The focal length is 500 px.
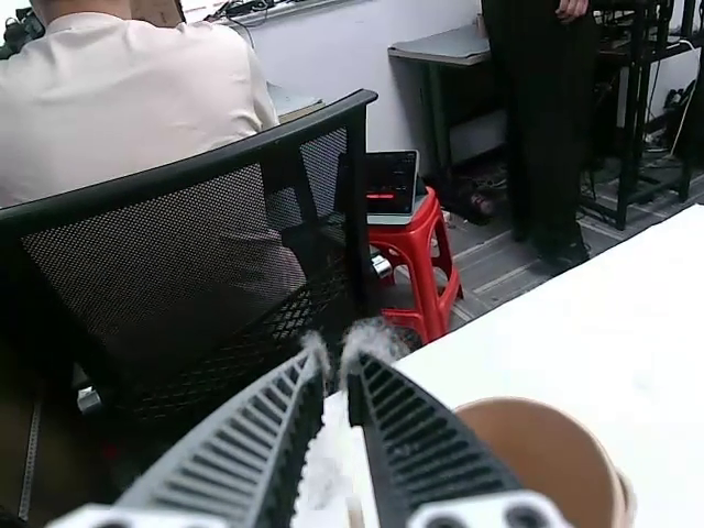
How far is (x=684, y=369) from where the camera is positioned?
1.284 feet

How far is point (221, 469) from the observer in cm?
8.5

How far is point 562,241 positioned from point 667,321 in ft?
3.929

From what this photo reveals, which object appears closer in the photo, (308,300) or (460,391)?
(460,391)

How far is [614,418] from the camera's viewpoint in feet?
1.210

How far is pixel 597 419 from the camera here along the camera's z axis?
371mm

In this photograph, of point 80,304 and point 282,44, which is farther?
point 282,44

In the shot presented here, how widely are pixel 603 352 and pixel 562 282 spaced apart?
92mm

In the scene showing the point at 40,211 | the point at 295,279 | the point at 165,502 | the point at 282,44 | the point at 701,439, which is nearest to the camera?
the point at 165,502

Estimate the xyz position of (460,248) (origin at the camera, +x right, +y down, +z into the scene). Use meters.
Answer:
(0.412, -0.033, 1.720)

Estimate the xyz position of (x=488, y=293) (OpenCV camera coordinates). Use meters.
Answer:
(0.455, 0.109, 1.536)

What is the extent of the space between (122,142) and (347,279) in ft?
1.118

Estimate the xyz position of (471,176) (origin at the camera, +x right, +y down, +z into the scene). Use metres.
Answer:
(0.544, -0.338, 2.084)

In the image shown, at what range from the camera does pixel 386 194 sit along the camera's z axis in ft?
3.724

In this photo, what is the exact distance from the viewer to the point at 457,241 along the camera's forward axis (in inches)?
69.01

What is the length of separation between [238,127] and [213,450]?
61.8 centimetres

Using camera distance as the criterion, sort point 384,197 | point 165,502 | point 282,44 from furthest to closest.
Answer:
point 282,44, point 384,197, point 165,502

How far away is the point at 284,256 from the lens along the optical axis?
65.1cm

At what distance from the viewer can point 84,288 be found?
54.8cm

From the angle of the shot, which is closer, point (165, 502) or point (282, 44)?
point (165, 502)

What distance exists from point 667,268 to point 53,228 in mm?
598

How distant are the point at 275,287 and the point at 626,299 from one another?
0.406 m

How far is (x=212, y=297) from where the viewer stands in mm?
632
